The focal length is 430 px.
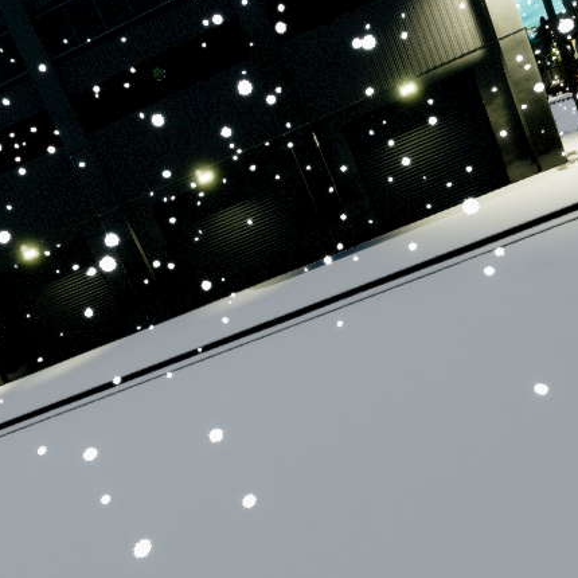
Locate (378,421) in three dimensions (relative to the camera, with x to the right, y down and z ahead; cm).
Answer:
(120, 174, 600)

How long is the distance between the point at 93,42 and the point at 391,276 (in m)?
13.9

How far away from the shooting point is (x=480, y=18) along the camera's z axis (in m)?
13.9

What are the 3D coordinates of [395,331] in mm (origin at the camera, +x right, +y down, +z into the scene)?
(2059, 769, 8397)

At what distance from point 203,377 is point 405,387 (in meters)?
5.53

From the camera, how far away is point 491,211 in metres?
12.7

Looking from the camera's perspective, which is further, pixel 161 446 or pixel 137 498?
pixel 161 446

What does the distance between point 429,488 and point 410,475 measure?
11.2 inches

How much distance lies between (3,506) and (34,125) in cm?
1363

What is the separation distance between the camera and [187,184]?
16338mm

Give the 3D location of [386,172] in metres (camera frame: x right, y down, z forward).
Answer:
(3.71, -4.48, 15.92)

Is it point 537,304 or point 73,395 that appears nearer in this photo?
point 537,304

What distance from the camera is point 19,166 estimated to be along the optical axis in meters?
16.7

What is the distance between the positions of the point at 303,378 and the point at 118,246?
11.7 m

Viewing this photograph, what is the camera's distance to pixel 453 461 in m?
4.79

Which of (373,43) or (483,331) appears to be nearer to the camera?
(373,43)

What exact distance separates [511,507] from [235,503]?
321 cm

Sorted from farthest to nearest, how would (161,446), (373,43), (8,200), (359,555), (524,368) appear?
(8,200) → (161,446) → (524,368) → (373,43) → (359,555)

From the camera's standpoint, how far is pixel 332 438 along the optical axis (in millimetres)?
6081

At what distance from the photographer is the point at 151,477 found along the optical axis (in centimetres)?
718

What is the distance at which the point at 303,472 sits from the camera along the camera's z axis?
570cm

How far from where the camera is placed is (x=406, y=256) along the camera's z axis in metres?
12.0

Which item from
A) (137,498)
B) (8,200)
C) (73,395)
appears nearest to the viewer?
(137,498)
